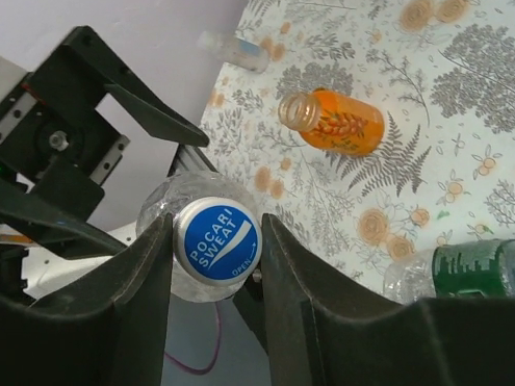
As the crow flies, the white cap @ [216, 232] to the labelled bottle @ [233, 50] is 53.6cm.
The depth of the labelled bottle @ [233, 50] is 63.2cm.
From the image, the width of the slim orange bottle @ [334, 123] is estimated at 6.0cm.
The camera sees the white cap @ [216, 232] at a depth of 13.7cm.
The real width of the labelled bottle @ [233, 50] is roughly 3.9cm.
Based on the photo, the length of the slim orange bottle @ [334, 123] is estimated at 12.0cm.
